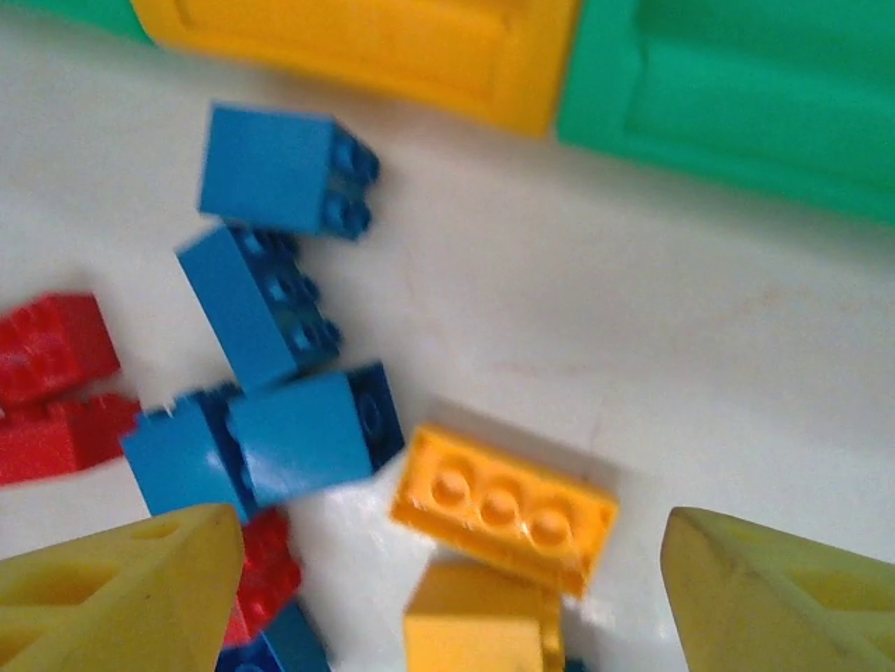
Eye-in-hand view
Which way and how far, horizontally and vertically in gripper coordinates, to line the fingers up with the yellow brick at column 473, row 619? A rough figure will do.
1 cm right, then 6 cm down
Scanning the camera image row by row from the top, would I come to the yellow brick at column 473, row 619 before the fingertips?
nope
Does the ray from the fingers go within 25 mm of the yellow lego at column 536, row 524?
nope
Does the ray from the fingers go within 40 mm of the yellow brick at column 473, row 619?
nope
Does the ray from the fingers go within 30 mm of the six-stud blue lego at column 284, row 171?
nope
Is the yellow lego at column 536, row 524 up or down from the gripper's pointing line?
down
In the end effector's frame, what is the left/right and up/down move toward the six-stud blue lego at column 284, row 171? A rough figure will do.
5 cm left, then 4 cm up
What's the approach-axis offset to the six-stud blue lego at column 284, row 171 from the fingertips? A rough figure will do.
9 cm
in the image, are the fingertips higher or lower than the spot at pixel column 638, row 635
higher
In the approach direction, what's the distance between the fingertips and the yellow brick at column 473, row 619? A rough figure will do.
3 cm
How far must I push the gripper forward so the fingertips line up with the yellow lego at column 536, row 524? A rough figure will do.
5 cm
